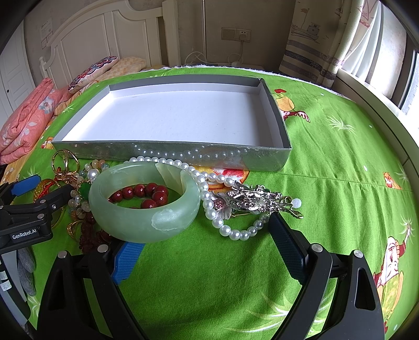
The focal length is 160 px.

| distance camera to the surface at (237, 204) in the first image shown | 113 millimetres |
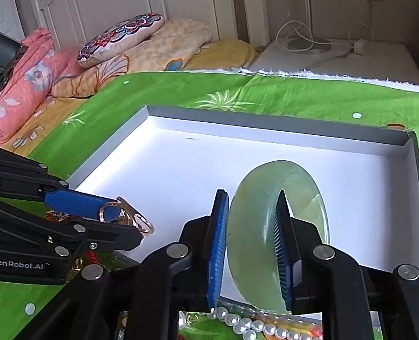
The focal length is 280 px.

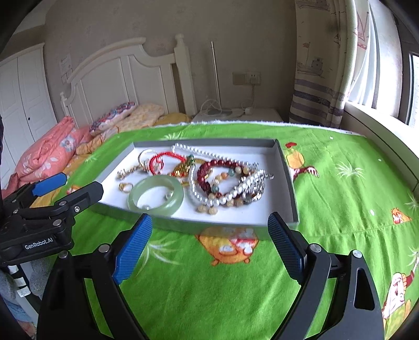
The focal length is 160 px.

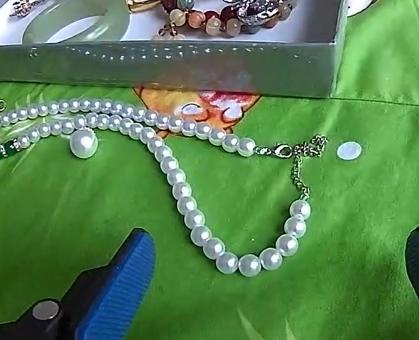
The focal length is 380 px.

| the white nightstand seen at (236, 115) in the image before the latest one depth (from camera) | 872 millimetres |
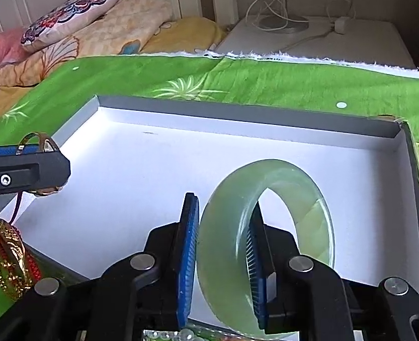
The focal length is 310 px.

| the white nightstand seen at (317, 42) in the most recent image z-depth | 715 millimetres |
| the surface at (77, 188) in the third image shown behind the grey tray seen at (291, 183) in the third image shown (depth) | 90 millimetres |
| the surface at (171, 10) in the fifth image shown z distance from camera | 973 millimetres |
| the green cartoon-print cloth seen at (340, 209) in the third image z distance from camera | 156 millimetres |
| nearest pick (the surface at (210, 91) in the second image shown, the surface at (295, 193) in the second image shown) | the surface at (295, 193) in the second image shown |
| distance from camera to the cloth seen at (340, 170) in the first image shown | 143 millimetres |
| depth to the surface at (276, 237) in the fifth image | 98 millimetres |
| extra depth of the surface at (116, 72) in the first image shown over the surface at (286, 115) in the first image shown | 442 millimetres |
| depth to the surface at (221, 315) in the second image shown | 149 millimetres |
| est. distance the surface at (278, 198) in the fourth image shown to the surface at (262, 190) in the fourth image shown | 7 millimetres |
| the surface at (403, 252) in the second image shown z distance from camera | 148 millimetres |
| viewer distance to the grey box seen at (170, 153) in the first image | 133 millimetres |
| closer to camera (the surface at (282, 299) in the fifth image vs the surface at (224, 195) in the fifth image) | the surface at (282, 299) in the fifth image |
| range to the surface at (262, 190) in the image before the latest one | 147 millimetres |
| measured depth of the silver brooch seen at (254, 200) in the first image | 115 millimetres |
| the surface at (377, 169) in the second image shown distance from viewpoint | 208 millimetres |
